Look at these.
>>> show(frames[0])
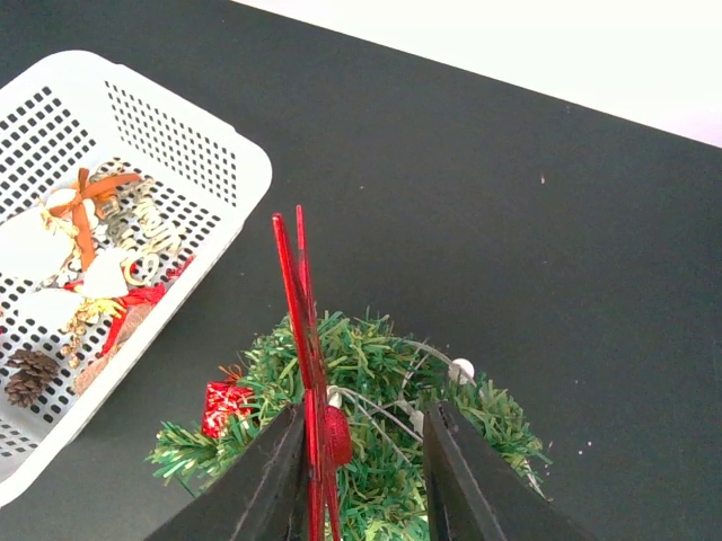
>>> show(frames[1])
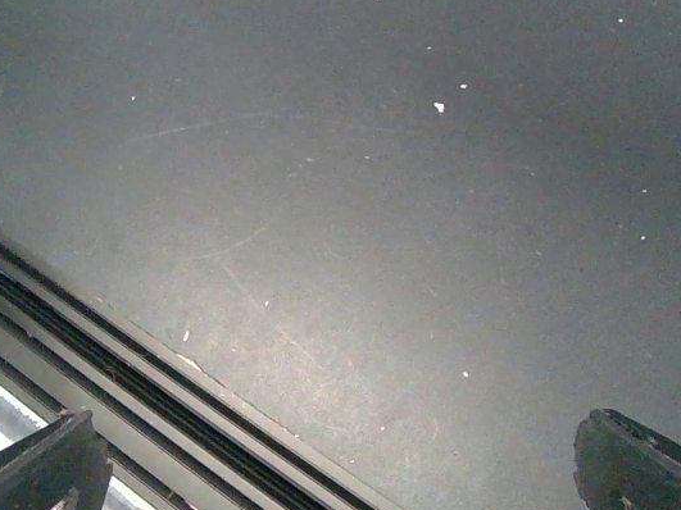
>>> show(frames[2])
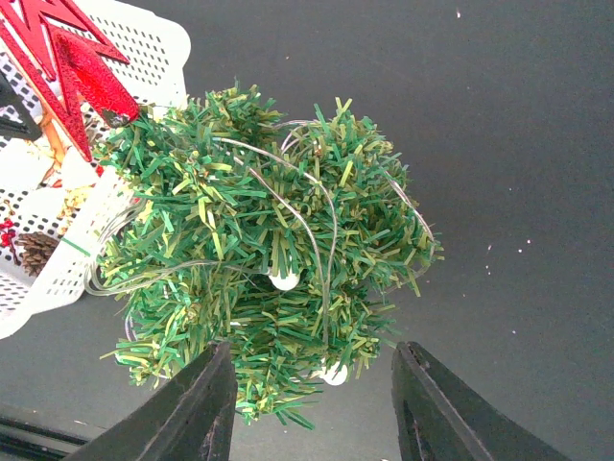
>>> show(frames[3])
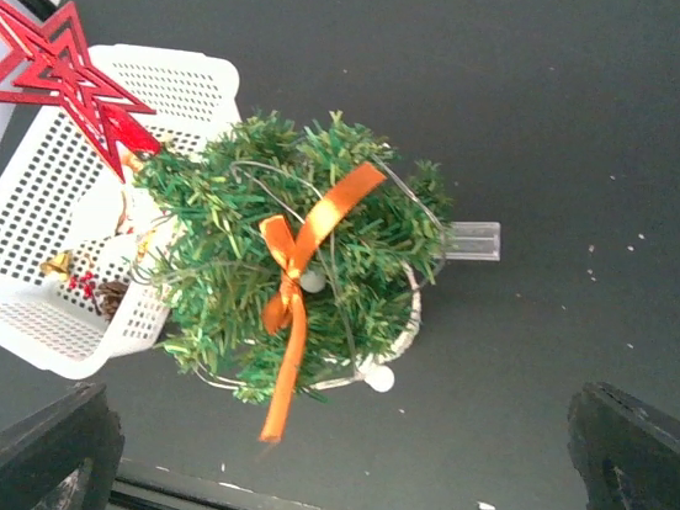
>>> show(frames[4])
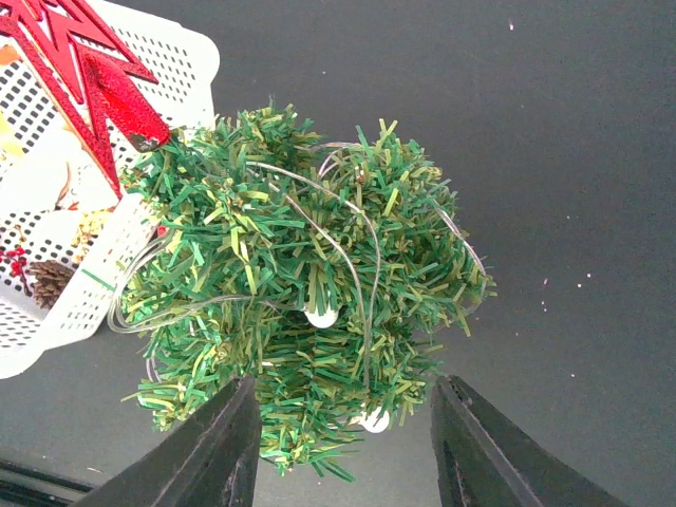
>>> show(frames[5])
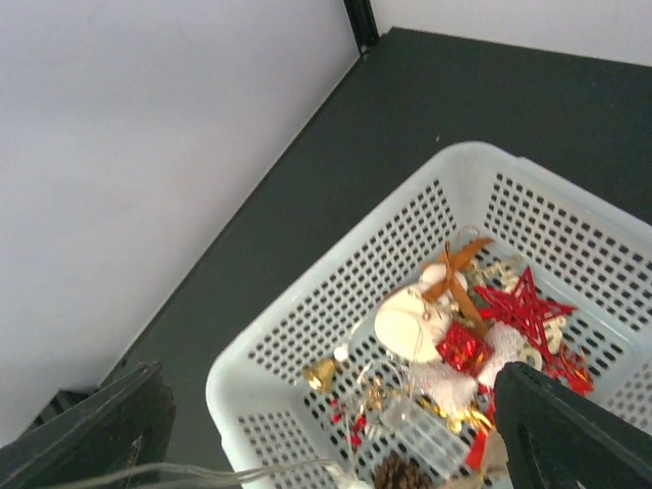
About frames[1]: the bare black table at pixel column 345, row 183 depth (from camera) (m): 0.315
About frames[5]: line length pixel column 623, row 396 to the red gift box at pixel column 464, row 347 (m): 0.122
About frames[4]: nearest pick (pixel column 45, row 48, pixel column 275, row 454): pixel column 45, row 48
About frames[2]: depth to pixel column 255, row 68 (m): 0.488
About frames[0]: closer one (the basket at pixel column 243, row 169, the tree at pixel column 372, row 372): tree
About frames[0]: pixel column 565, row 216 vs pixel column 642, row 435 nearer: pixel column 642, row 435
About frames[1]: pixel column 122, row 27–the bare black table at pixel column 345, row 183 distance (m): 0.199
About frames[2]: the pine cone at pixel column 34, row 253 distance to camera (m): 0.408
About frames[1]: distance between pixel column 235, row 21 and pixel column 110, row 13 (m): 0.097
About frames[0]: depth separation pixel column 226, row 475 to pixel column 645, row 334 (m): 0.420
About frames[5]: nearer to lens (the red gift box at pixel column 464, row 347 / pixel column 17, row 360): red gift box at pixel column 464, row 347
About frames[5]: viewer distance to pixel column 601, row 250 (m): 0.323
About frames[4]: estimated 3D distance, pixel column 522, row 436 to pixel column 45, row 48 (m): 0.122
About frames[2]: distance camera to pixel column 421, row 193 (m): 0.415
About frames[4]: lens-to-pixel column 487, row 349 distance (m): 0.377
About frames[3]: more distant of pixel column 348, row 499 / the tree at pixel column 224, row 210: pixel column 348, row 499
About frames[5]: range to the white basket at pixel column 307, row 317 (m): 0.389
